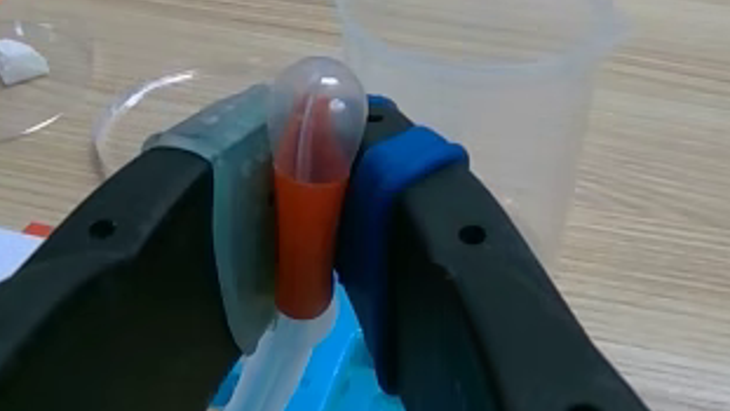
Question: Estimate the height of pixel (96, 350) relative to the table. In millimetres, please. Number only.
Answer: 149

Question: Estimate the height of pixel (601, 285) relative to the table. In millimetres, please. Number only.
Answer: 0

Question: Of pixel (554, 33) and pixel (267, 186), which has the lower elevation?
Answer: pixel (554, 33)

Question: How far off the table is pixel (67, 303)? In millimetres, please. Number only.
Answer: 155

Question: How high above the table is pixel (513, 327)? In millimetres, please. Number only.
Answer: 155

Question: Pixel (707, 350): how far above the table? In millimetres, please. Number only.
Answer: 0

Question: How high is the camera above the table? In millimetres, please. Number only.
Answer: 211

